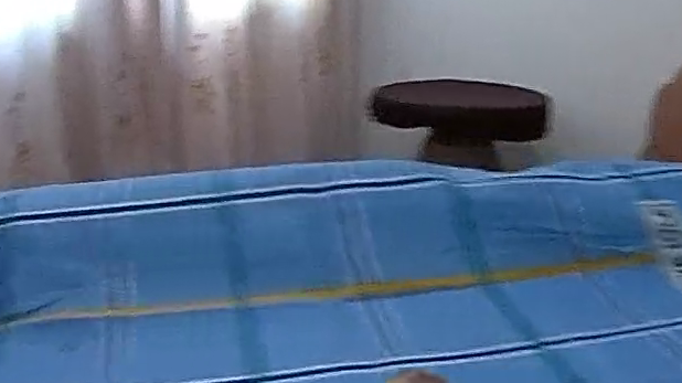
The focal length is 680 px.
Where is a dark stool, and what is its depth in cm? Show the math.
Position in the image: (469, 115)
Opposite edges: (371, 112), (545, 132)
Span in the image = √((545 - 371)² + (132 - 112)²) = 175 px
True span ≈ 56.8 cm
Depth = focal length · true span / span in the image = 680 · 56.8 / 175 = 220.7 cm
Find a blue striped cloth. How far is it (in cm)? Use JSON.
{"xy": [267, 294], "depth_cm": 41.6}
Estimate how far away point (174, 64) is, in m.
1.549
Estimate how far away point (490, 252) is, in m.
0.452
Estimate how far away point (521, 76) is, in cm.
250.0
